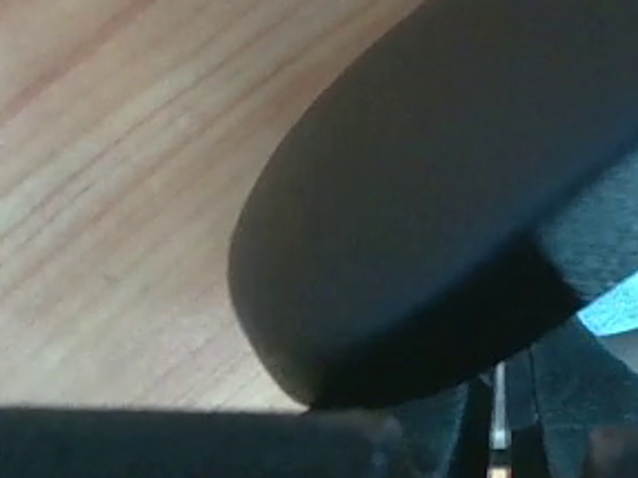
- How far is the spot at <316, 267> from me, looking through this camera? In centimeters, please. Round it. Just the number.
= 9
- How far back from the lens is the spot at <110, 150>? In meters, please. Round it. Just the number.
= 0.13
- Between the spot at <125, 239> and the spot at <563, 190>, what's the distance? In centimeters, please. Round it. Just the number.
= 8
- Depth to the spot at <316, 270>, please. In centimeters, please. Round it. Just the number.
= 9
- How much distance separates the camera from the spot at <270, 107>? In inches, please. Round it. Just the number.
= 5
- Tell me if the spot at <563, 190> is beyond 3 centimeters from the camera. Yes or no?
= yes
